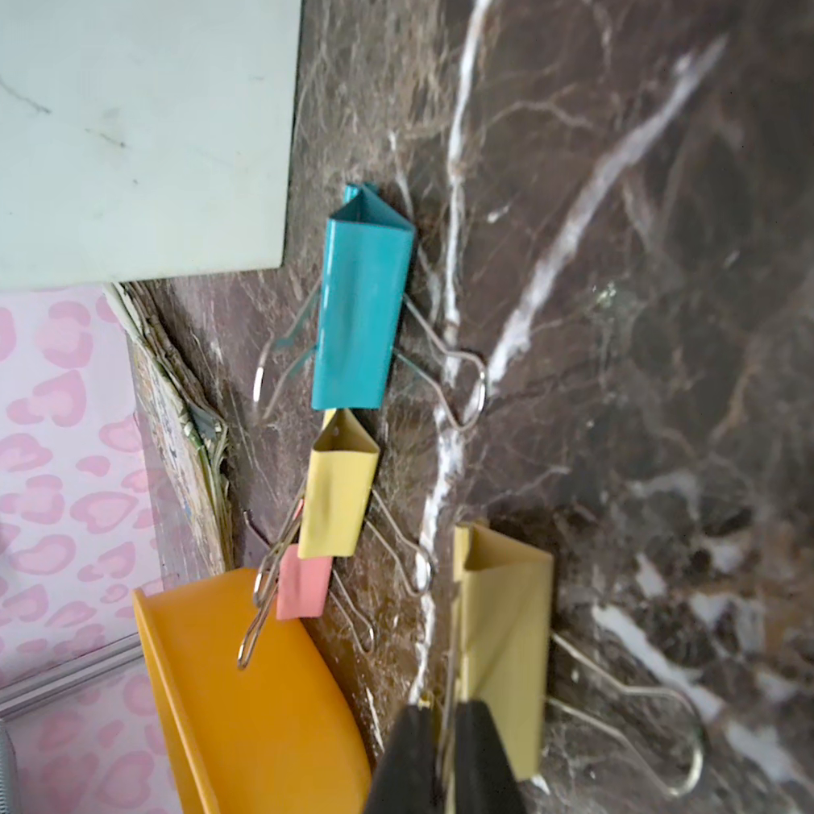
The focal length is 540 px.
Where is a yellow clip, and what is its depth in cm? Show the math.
Position in the image: (342, 460)
Edges: (307, 482), (371, 489)
Span in the image = √((371 - 307)² + (489 - 482)²) = 64 px
Real span ≈ 2.0 cm
Depth = focal length × real span / span in the image = 540 × 2.0 / 64 = 16.9 cm
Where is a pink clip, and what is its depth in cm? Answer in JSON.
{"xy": [305, 575], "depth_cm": 21.6}
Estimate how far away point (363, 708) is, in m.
0.231
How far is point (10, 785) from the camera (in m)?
0.663
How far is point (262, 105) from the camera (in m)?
0.160
